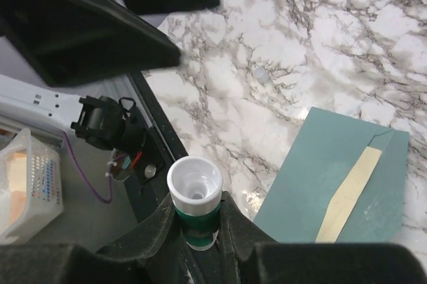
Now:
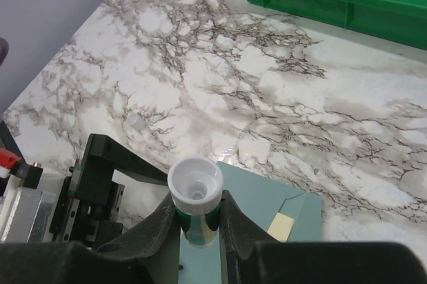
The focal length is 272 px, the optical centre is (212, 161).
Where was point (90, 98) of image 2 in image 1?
[215, 47]
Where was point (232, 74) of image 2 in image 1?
[365, 36]
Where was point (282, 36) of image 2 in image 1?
out of view
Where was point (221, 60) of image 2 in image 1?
[353, 19]
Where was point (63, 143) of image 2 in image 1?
[190, 87]
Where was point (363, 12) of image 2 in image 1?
out of view
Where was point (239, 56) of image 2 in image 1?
[375, 16]
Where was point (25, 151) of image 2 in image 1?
[156, 91]
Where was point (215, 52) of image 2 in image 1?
[348, 9]
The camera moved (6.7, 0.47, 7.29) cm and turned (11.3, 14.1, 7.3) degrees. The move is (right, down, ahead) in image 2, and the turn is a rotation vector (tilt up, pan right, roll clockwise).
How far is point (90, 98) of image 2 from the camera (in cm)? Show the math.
In image 1: (215, 47)
Lens distortion: small
With the camera's turn undone = (215, 47) rotated by (-11.3, -14.1, -7.3) degrees = (138, 108)
Parallax in x = 138 - 90 = 48 px
Pixels from centre = 138 - 212 = -74 px
Depth = (focal length * move right - pixels from centre * move ahead) / parallax = (272 * 6.7 - (-74) * 7.29) / 48 = (1822.4 - (-539.46)) / 48 = 2361.86 / 48 = 49.2 cm
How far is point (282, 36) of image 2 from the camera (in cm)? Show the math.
In image 1: out of view, so can't triangulate
Estimated depth ~ 36.7 cm
